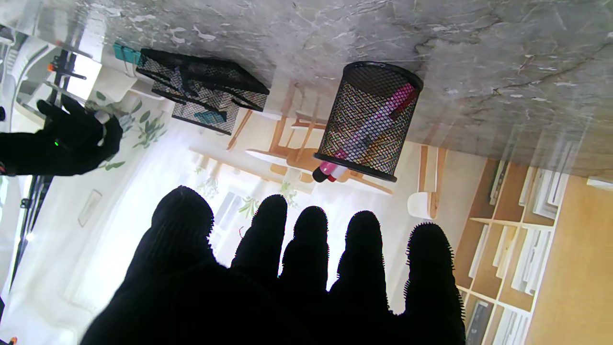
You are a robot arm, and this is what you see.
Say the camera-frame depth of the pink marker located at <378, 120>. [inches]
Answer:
9.9 inches
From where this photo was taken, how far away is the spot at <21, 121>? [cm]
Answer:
108.5 centimetres
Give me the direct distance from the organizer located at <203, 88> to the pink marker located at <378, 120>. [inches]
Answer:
12.0 inches
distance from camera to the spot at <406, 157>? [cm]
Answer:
51.8 centimetres
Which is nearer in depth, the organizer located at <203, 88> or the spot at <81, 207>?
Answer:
the organizer located at <203, 88>
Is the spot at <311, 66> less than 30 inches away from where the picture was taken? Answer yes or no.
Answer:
yes
